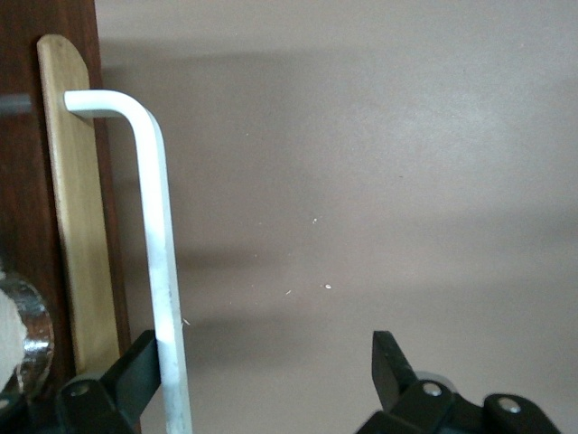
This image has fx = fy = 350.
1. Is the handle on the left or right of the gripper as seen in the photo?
left
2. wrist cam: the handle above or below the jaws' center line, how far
up by 110 millimeters
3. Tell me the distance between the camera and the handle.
about 133 millimeters
